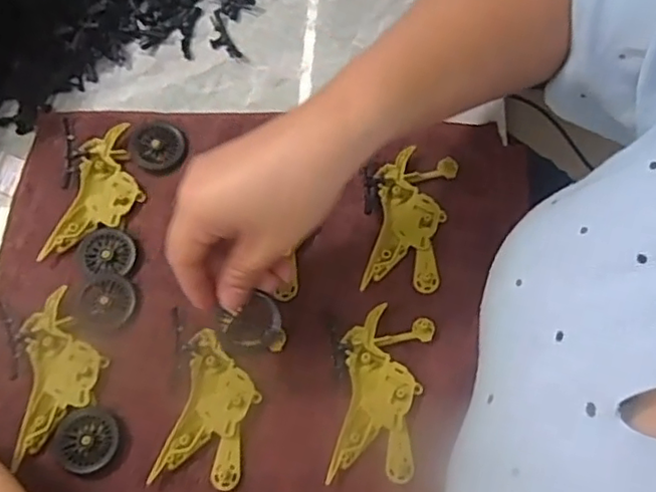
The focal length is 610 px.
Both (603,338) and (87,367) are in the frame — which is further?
(87,367)

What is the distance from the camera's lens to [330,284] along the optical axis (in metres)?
0.398

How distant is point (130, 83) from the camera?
0.479 meters

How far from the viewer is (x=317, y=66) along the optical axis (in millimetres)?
476

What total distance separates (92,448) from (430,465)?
0.198m

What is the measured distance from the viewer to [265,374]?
0.379 m

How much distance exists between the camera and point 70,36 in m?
0.472

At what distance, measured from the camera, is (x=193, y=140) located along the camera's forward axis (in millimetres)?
448

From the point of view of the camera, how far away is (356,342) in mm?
380

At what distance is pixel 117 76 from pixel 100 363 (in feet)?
0.738

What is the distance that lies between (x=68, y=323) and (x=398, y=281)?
0.686 ft

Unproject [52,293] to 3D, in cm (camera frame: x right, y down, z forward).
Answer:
(-17.3, 3.0, 39.8)

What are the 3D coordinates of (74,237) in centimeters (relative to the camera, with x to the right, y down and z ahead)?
(-16.8, -0.6, 41.9)

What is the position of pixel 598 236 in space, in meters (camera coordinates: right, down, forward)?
(0.127, -0.004, 0.281)

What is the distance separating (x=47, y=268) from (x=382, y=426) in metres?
0.238

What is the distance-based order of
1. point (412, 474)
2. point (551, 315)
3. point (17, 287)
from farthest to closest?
point (17, 287)
point (412, 474)
point (551, 315)

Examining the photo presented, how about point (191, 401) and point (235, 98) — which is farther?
point (235, 98)

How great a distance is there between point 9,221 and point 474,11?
33.7 centimetres

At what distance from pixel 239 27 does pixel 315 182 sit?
0.245 m

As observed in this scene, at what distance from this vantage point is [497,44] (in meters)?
0.335

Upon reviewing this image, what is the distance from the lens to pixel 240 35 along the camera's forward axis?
49.5cm

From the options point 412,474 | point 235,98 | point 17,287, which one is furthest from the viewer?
point 235,98

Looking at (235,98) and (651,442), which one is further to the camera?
(235,98)
